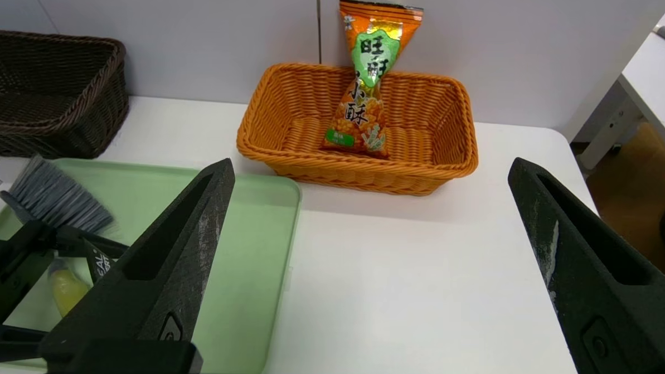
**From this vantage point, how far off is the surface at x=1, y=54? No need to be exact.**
Approximately 58 cm.

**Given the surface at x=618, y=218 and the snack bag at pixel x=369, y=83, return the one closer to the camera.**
The snack bag at pixel x=369, y=83.

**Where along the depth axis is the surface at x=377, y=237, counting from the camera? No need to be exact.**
Approximately 46 cm.

